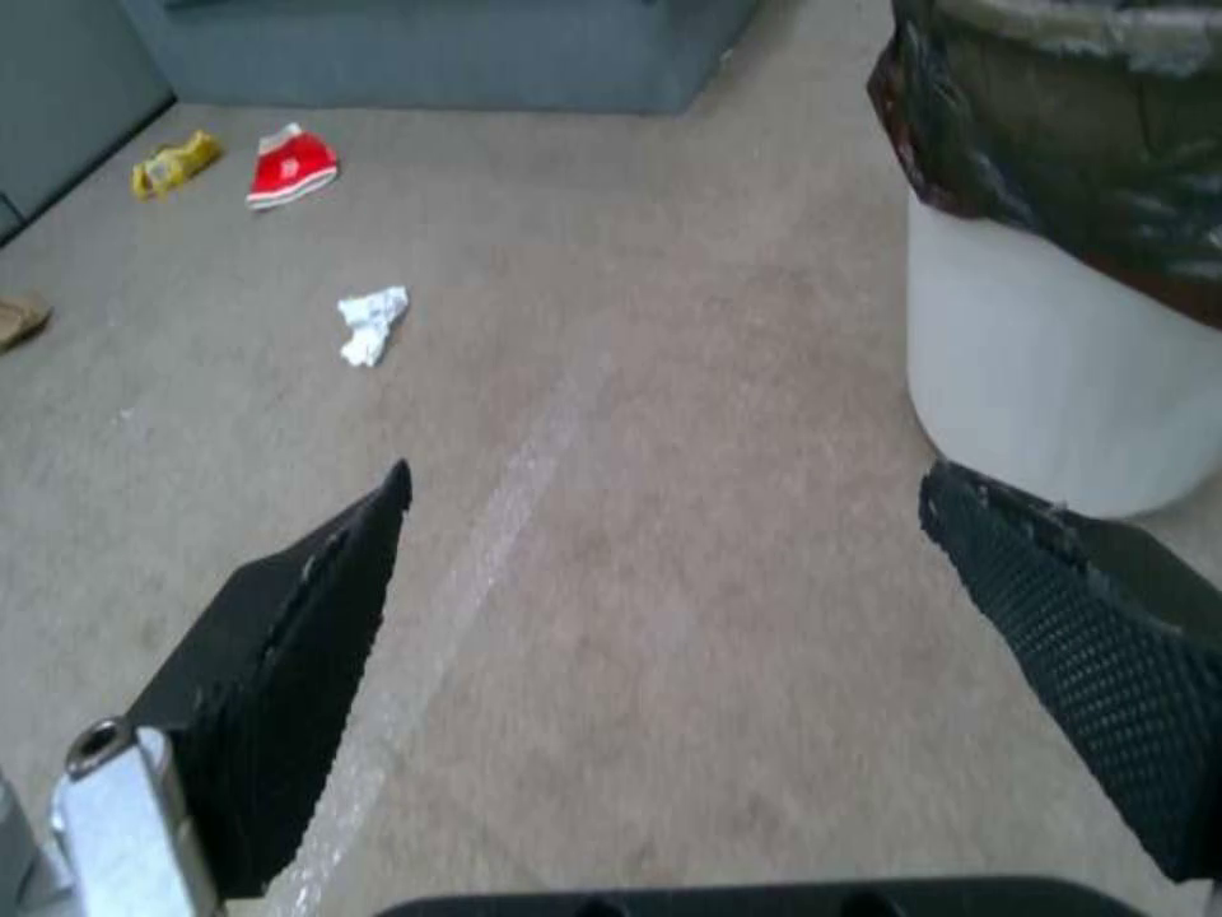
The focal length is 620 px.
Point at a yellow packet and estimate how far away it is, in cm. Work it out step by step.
Pixel: (175, 163)
Opposite edges: (131, 188), (218, 142)
Apparent size = √((218 - 131)² + (188 - 142)²) = 98 px
Physical size ≈ 19.5 cm
Distance from the camera = focal length × physical size / apparent size = 620 × 19.5 / 98 = 123.4 cm
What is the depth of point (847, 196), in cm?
67.7
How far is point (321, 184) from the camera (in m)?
1.073
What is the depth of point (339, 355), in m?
0.779
